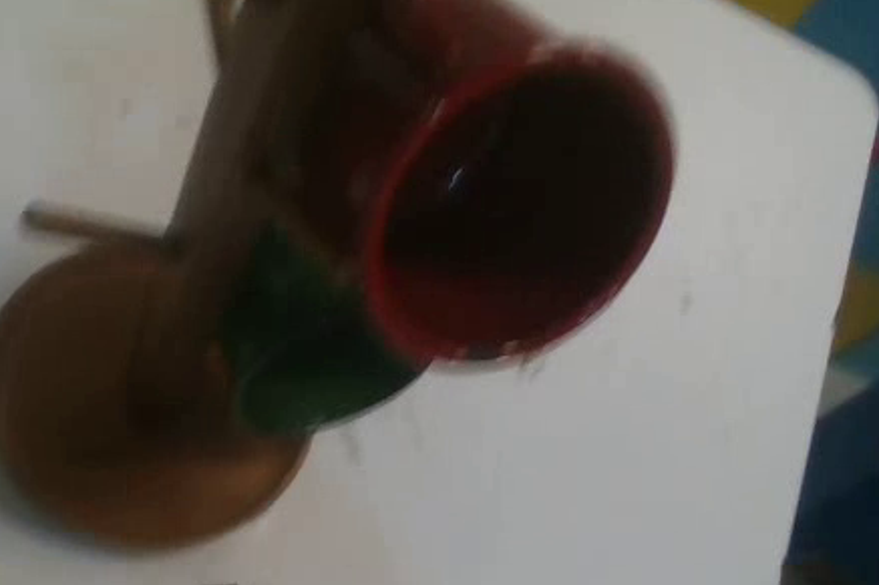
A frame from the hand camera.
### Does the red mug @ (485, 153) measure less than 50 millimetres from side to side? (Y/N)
N

